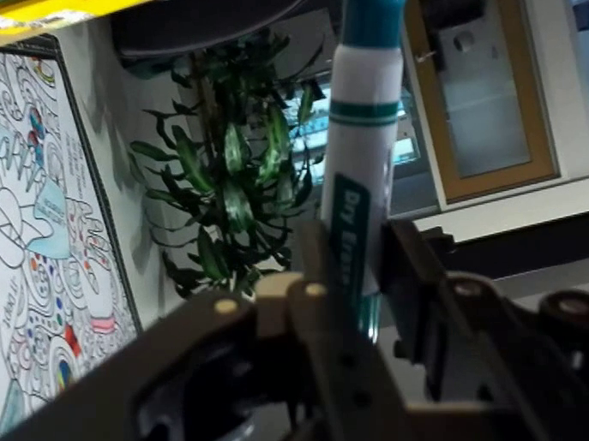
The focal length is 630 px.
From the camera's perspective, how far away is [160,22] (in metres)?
1.397

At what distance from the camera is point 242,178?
2404mm

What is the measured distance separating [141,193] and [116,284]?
0.611 metres

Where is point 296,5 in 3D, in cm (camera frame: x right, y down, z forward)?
(0.3, -45.9, 132.7)

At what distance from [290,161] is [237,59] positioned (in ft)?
1.556

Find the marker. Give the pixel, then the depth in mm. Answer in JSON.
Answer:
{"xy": [367, 80], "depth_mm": 142}

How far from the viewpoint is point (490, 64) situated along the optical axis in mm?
4900

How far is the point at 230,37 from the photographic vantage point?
1.412m

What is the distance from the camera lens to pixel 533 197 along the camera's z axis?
15.823ft

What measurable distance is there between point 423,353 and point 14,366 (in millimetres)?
1456

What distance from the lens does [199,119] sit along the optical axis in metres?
2.615

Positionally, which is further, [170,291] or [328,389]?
[170,291]

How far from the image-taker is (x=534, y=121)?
4937 mm

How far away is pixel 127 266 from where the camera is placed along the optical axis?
2277mm

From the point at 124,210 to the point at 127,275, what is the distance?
27.5 centimetres

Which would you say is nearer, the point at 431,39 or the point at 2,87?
the point at 2,87

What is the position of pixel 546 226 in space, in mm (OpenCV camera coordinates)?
(161, 3, 424)

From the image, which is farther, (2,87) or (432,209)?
(432,209)
